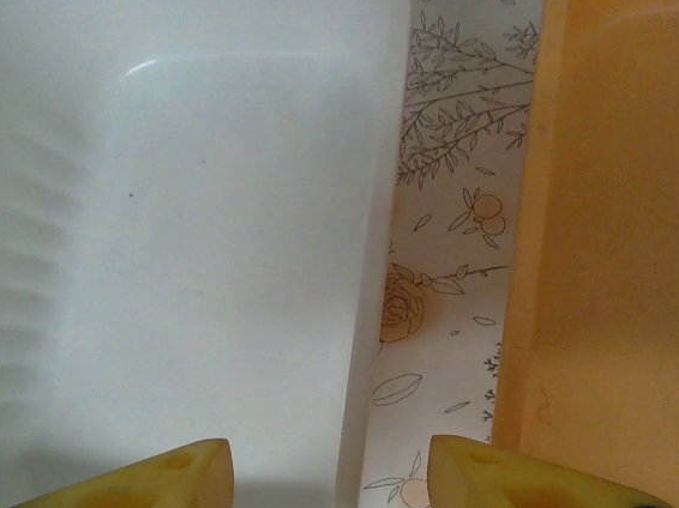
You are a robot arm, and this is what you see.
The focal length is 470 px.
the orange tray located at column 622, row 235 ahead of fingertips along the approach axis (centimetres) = 8.1
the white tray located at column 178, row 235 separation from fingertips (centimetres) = 13.5
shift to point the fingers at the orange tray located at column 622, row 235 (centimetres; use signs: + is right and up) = (+10.2, +1.9)
